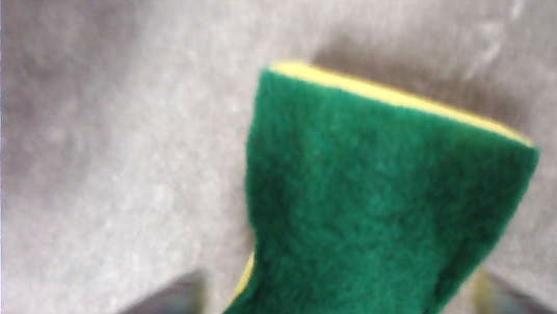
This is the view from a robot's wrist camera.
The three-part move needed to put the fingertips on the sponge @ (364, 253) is 0.6 cm to the right, 1.8 cm up and 1.6 cm back.
